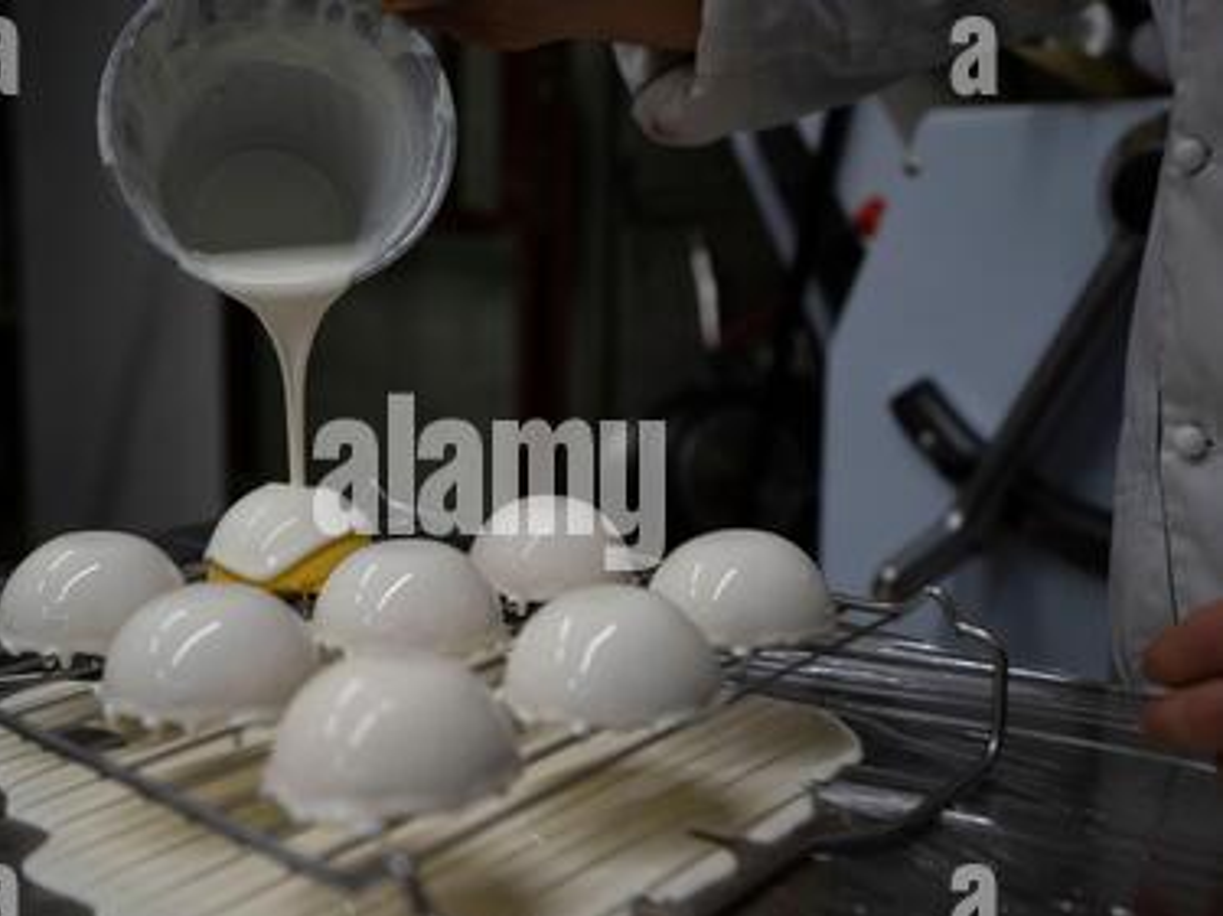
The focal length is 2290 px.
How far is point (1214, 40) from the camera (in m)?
0.854
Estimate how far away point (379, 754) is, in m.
0.624
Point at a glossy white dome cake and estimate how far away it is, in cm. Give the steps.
Pixel: (389, 741)
Edge pixels: (269, 764), (510, 725)
Apparent span = sqrt((510 - 269)^2 + (764 - 725)^2) = 244 px
Actual span: about 6.7 cm
Distance from the camera = focal length * actual span / apparent span = 2290 * 6.7 / 244 = 62.9 cm
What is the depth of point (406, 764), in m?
0.624
